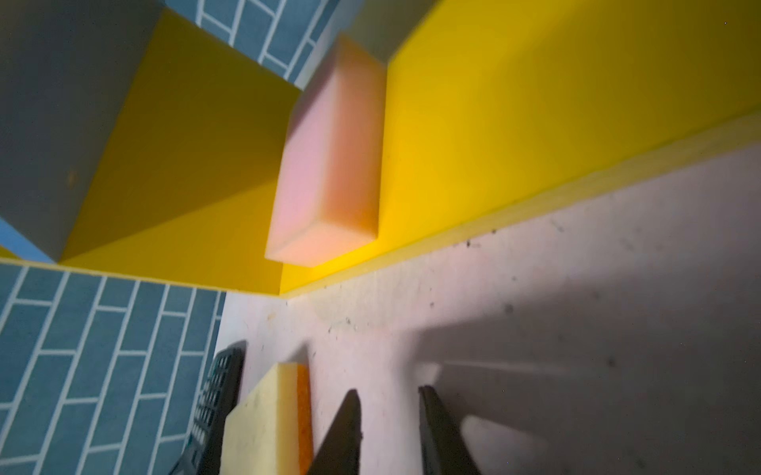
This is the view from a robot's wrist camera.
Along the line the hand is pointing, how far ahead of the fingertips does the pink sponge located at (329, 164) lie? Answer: 0.053 m more.
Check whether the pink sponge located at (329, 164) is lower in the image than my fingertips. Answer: No.
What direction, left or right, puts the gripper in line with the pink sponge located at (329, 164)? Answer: Left!
